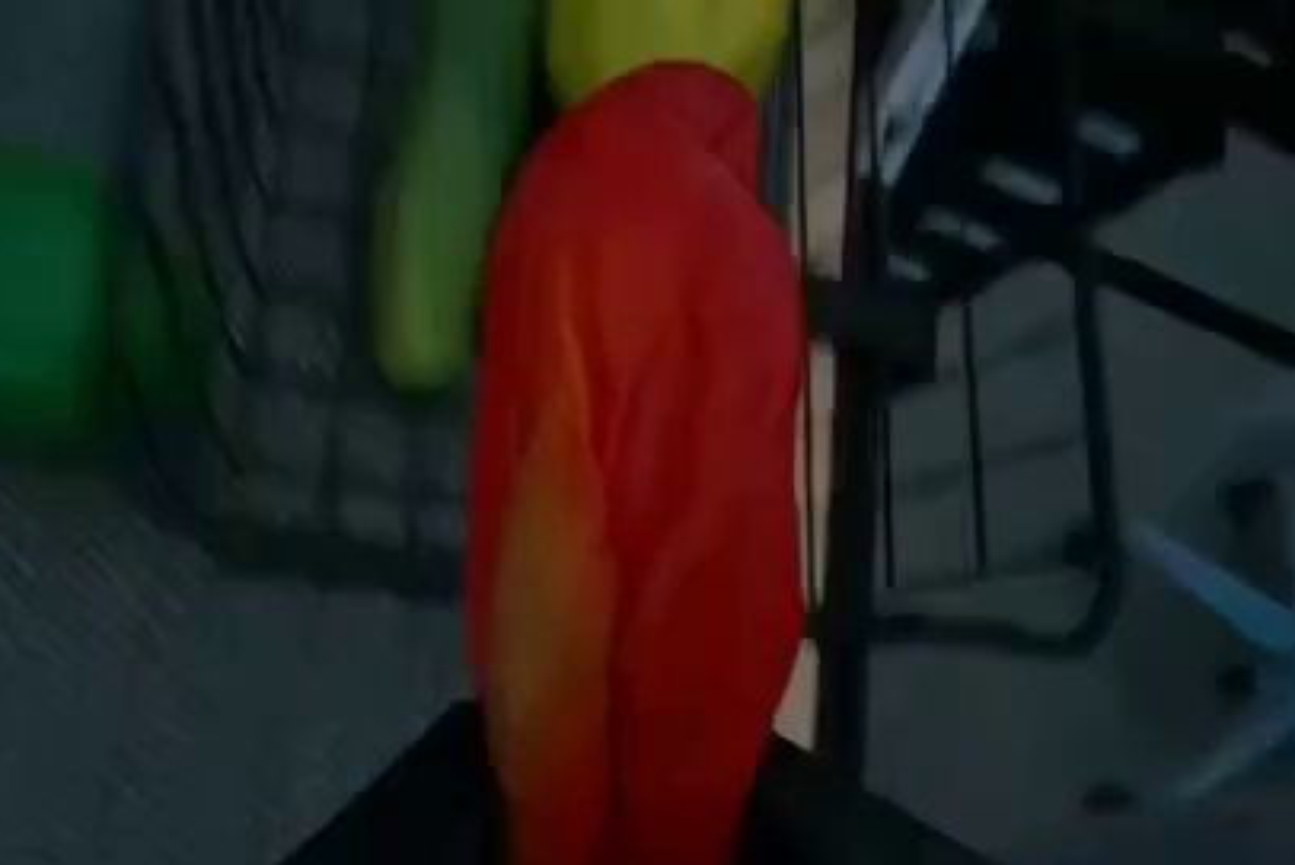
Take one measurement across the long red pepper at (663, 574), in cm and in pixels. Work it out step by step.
Physical size ≈ 2.8 cm
Edges: (466, 572), (801, 576)
Size in the image = √((801 - 466)² + (576 - 572)²) = 335 px
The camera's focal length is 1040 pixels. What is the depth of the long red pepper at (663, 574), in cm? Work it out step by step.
Distance = focal length × physical size / size in the image = 1040 × 2.8 / 335 = 8.7 cm
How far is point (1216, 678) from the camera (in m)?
1.525
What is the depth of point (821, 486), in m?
0.366
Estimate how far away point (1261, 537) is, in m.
1.655
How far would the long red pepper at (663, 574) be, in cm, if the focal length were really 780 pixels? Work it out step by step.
Distance = focal length × physical size / size in the image = 780 × 2.8 / 335 = 6.5 cm
